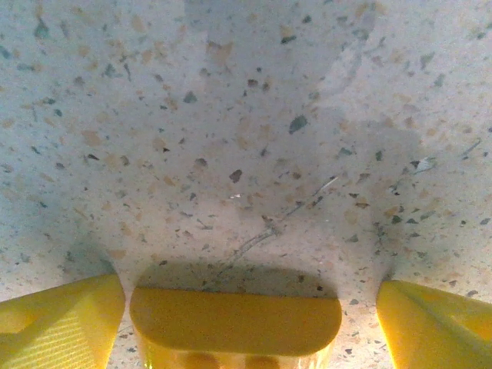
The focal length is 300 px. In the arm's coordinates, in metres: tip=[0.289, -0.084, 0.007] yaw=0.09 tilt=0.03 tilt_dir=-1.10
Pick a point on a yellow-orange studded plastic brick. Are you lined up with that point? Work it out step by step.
Yellow-orange studded plastic brick: pixel (188, 330)
Going straight down, the gripper lands at: (250, 294)
Error right in the image: about -0.017 m
Error up in the image: about 0.002 m
Image right, in the arm's axes = (cos(yaw), sin(yaw)) = (cos(0.09), sin(0.09)) = (0.996, 0.090)
Image up, in the arm's axes = (-sin(yaw), cos(yaw)) = (-0.090, 0.996)
Move = error right * image right + error up * image up = -0.017 * (0.996, 0.090) + 0.002 * (-0.090, 0.996) = (-0.017, 0.000) m
New position = tip + move = (0.289, -0.084) + (-0.017, 0.000) = (0.272, -0.084) m
Length of the move = sqrt((-0.017)^2 + 0.000^2) = 0.017 m
Lined up (within 0.02 m)? 0.017 < 0.02, so yes
